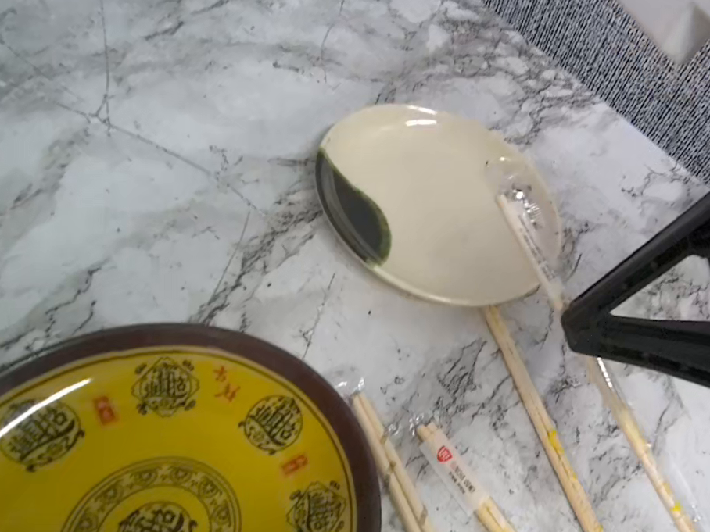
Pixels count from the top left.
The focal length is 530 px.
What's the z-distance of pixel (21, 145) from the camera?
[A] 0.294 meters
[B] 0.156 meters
[A] 0.294 meters
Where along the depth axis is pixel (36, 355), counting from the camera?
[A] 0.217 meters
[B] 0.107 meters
[A] 0.217 meters
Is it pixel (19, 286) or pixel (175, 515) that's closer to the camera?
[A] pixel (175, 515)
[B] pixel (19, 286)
[A] pixel (175, 515)
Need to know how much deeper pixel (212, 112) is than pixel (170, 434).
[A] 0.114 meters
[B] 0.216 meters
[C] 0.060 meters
[A] 0.114 meters
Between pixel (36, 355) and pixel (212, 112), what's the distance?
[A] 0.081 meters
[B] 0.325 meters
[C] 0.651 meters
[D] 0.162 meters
[D] 0.162 meters
